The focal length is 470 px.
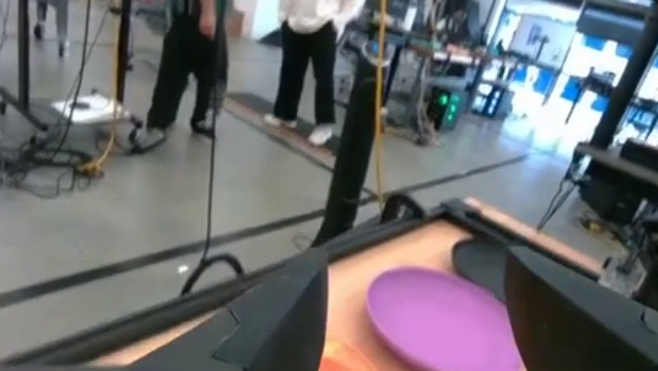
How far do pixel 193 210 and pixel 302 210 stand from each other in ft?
1.91

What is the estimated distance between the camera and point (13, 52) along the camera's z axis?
3.54 meters

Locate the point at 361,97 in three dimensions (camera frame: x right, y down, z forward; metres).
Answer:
(0.130, -0.338, 1.812)

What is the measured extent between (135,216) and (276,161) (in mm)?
1149

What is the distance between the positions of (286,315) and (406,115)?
4750mm

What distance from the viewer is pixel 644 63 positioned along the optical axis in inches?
41.40

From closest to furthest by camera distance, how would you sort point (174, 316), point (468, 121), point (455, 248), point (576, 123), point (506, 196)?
point (174, 316)
point (455, 248)
point (506, 196)
point (576, 123)
point (468, 121)

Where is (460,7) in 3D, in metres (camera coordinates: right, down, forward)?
(1.336, -1.802, 4.674)

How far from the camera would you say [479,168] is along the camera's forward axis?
4.06m

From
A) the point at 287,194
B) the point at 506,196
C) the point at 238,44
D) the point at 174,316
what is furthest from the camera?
the point at 238,44

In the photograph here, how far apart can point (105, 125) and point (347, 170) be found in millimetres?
1810

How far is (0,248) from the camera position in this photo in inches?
73.45

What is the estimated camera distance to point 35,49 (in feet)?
12.22

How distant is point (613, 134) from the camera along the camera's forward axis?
1.13m

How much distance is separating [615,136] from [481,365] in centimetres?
91.7

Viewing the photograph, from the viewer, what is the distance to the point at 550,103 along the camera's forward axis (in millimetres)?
4887

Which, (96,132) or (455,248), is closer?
(455,248)

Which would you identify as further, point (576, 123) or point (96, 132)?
point (576, 123)

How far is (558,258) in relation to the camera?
0.78m

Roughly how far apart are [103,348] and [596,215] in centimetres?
378.2

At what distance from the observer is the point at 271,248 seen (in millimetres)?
2258

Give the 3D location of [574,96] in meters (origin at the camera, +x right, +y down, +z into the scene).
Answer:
(2.572, -0.935, 4.697)

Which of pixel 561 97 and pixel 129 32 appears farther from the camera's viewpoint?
pixel 561 97
